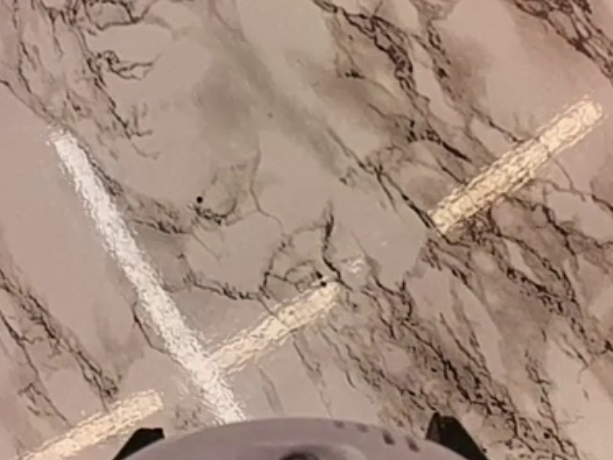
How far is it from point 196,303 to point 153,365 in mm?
37

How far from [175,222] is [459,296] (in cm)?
12.4

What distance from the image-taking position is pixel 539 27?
0.698 ft

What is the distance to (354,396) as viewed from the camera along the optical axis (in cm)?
23.1

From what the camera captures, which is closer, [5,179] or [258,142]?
[258,142]

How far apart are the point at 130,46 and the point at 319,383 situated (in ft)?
0.57

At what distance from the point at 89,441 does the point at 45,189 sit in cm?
12.6

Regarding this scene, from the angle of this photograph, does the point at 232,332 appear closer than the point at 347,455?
No

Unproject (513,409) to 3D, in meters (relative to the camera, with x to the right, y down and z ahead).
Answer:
(0.086, 0.076, 0.219)

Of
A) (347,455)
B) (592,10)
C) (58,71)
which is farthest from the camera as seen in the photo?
(58,71)

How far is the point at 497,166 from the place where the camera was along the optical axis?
0.716 ft

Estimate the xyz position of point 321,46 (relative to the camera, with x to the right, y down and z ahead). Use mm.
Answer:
(7, -77, 229)

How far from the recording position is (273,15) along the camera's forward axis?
9.16 inches

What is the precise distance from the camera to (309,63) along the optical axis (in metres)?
0.23

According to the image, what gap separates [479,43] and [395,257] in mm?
94

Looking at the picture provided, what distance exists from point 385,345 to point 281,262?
0.06 metres

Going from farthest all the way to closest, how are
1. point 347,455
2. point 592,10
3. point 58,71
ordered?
point 58,71, point 592,10, point 347,455

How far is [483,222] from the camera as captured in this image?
220mm

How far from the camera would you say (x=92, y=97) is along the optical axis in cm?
24.9

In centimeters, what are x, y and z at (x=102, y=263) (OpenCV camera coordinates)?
(-9.3, 1.7, 25.0)

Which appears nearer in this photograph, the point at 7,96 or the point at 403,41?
the point at 403,41

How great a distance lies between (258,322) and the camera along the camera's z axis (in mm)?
237

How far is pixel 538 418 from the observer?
217 millimetres
